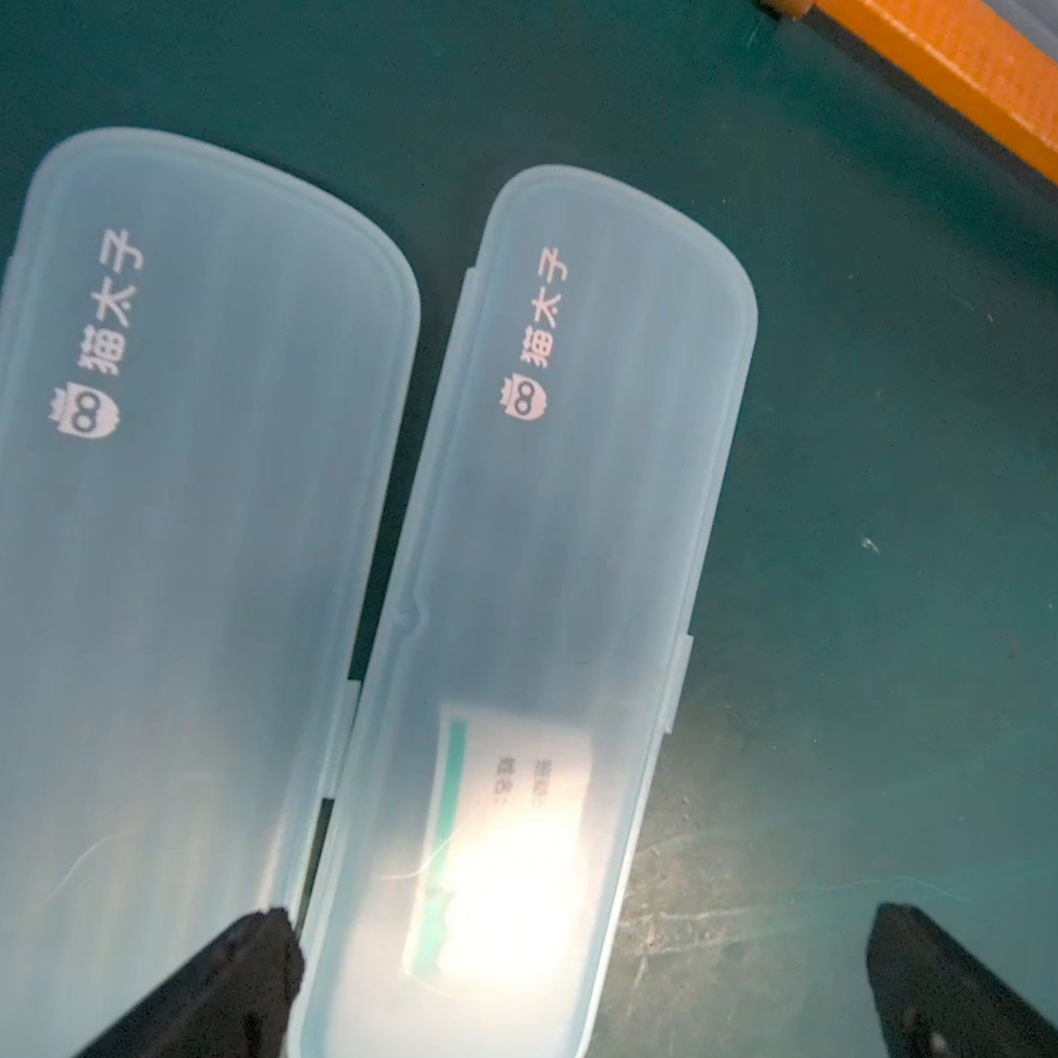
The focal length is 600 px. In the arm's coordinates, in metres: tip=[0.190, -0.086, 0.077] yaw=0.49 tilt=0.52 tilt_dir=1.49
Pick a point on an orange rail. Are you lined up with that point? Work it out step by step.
Orange rail: pixel (948, 41)
Where the gripper would land: (524, 780)
Gap right in the image ≈ 0.113 m
Gap up in the image ≈ 0.179 m
Image right, in the arm's axes = (cos(yaw), sin(yaw)) = (cos(0.49), sin(0.49)) = (0.882, 0.471)
Image up, in the arm's axes = (-sin(yaw), cos(yaw)) = (-0.471, 0.882)
Move = gap right × image right + gap up × image up = 0.113 × (0.882, 0.471) + 0.179 × (-0.471, 0.882) = (0.015, 0.211) m
New position = tip + move = (0.190, -0.086) + (0.015, 0.211) = (0.205, 0.125) m
Length of the move = √(0.015² + 0.211²) = 0.212 m
Lined up (within 0.02 m)? 0.212 ≥ 0.02, so no
